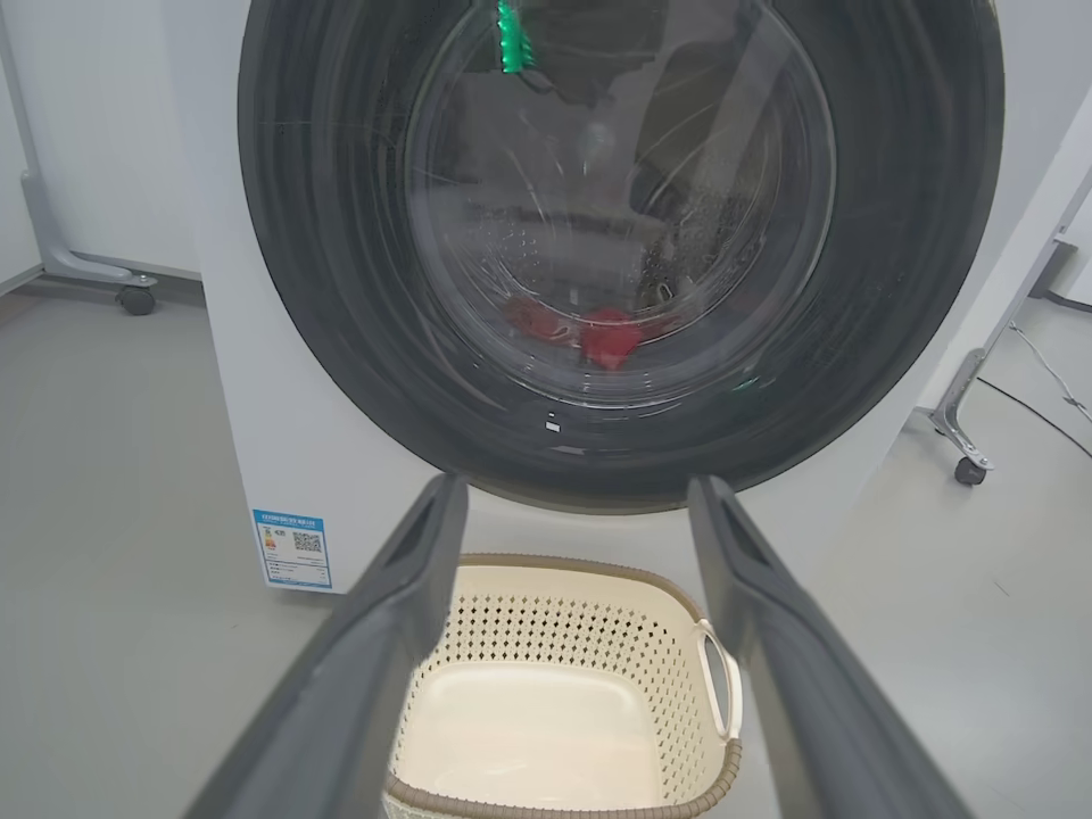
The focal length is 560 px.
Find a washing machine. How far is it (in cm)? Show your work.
Pixel: (589, 223)
Edges: (207, 298), (957, 298)
Size in pixels = 957 − 207 = 750 px
Physical size ≈ 53.0 cm
Depth = focal length × physical size / size in pixels = 560 × 53.0 / 750 = 39.6 cm
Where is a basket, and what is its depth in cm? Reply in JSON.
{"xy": [564, 724], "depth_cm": 54.8}
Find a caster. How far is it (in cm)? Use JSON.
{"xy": [968, 473], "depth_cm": 110.3}
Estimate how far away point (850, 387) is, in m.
0.413
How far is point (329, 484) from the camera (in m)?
0.502
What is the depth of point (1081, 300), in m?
2.666
